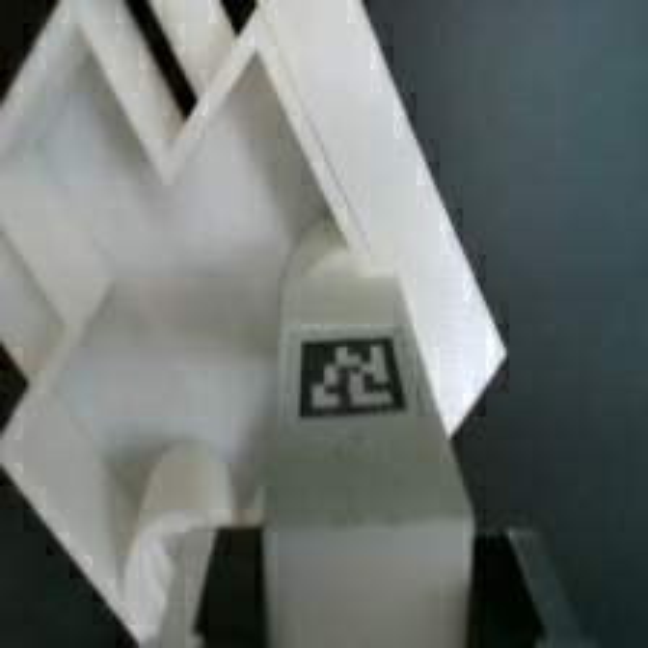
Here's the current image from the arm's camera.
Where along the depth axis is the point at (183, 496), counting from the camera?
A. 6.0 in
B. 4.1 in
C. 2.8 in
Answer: A
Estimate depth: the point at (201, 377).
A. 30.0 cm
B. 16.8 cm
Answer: B
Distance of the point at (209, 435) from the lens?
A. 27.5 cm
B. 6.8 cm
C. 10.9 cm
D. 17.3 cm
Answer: D
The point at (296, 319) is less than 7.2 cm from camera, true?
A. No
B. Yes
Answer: A
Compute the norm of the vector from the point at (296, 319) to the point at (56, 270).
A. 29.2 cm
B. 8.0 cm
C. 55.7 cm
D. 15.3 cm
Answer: B
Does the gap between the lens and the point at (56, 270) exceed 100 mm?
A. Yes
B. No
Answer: A
